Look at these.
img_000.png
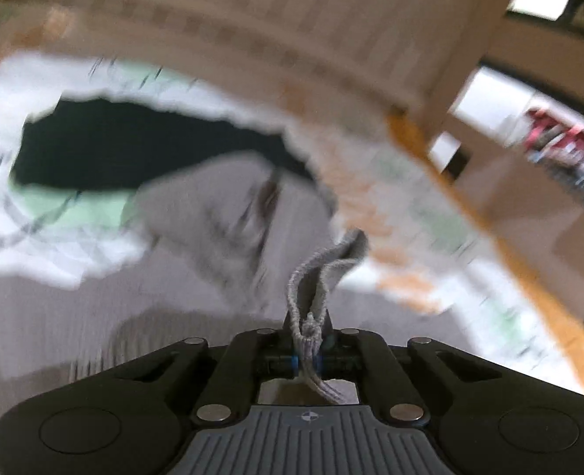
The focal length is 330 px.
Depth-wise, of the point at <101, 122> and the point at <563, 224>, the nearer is the point at <101, 122>.
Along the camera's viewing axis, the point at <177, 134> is 42.6 cm out.
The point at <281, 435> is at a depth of 5.4 cm.
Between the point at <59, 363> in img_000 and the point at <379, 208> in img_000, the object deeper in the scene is the point at <379, 208> in img_000.
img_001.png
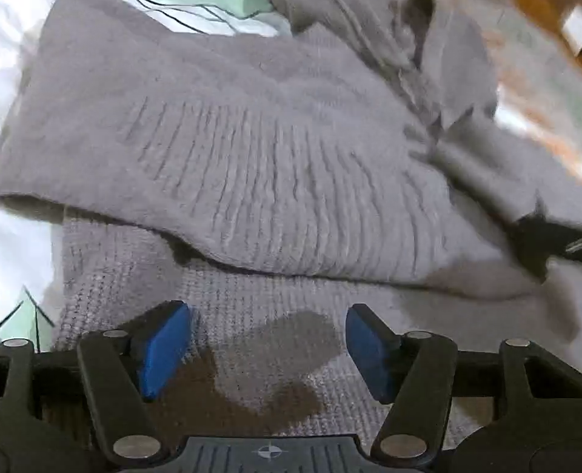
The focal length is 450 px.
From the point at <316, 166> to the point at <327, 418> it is 11.2 cm.
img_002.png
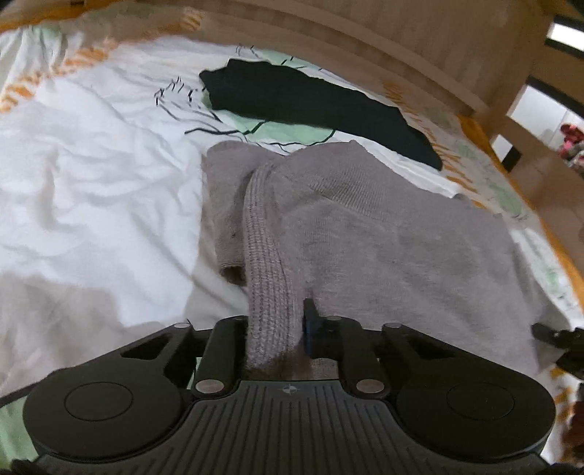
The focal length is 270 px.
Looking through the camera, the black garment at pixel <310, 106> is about 39.9 cm away.
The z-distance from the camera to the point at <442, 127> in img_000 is 111.2 cm.
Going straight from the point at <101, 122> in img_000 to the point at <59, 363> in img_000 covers 34.0 cm.
